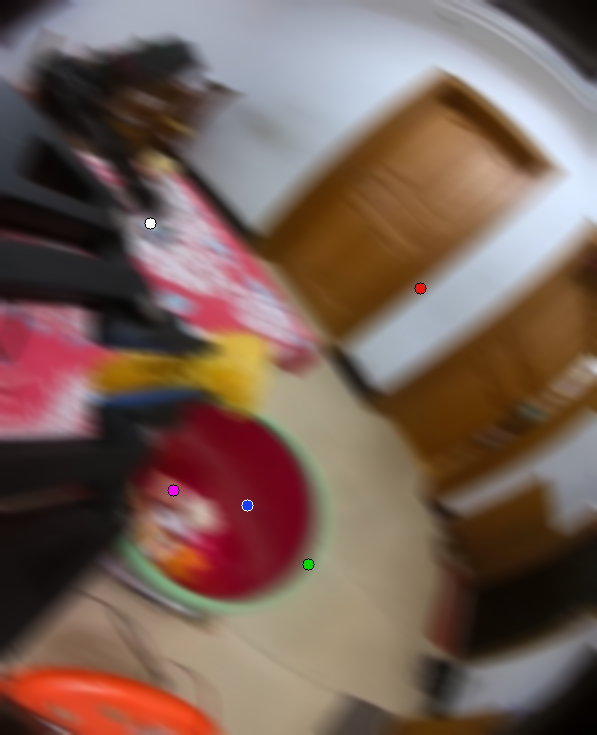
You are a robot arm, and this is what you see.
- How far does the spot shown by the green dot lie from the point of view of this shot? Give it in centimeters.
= 24.1
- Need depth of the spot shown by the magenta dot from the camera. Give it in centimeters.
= 40.6
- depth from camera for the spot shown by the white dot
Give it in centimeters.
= 19.6
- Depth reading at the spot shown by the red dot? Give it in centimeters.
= 139.4
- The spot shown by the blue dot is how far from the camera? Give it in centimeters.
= 38.6
